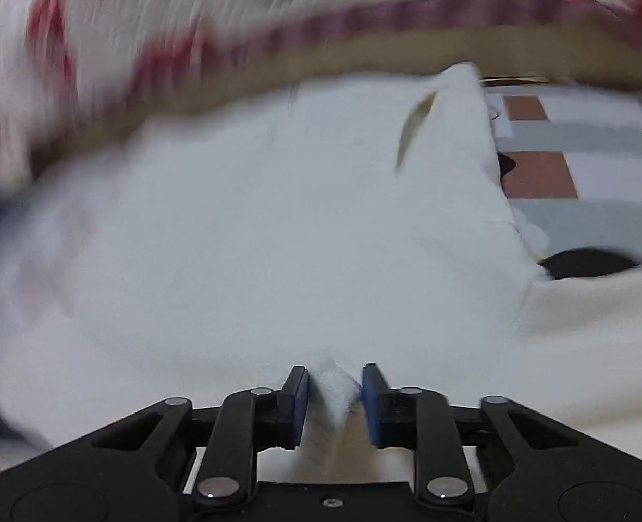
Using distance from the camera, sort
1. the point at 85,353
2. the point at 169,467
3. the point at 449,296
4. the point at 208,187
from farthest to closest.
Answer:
the point at 208,187
the point at 85,353
the point at 449,296
the point at 169,467

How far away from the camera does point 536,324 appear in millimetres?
192

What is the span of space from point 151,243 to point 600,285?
16.41 inches

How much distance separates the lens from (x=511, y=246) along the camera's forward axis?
229mm

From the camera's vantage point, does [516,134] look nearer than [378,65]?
Yes

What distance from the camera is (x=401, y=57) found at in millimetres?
504

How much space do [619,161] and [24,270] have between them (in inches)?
33.30

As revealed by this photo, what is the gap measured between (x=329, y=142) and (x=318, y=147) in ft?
0.046

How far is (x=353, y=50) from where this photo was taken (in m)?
0.519

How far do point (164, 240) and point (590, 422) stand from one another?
0.402 metres

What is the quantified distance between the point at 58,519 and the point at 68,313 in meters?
0.418

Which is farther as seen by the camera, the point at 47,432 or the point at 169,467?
the point at 47,432

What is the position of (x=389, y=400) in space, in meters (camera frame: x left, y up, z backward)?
(-0.018, -0.037, -0.097)

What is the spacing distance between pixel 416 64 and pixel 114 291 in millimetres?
494

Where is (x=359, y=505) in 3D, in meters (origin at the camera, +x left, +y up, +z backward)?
(-0.006, -0.038, -0.052)

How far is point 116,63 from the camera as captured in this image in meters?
0.488

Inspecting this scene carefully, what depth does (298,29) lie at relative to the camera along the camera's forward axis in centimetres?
51.7

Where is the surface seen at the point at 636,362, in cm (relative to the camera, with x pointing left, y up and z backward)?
(-15.7, -4.8, -14.1)

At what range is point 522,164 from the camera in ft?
0.999

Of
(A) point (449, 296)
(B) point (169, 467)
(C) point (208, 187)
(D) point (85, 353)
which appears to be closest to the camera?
(B) point (169, 467)

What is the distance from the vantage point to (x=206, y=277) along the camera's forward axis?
32.2cm

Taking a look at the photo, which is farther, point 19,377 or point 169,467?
point 19,377

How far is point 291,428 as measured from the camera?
0.298 ft
